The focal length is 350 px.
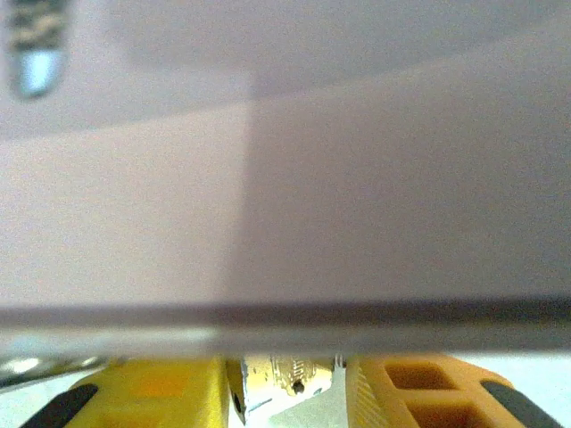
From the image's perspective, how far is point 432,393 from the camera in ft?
0.196

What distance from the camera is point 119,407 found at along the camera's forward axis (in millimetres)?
58

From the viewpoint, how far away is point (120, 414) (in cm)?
5.8

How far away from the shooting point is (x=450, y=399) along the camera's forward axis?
0.059 meters

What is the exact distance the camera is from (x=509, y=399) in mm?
58
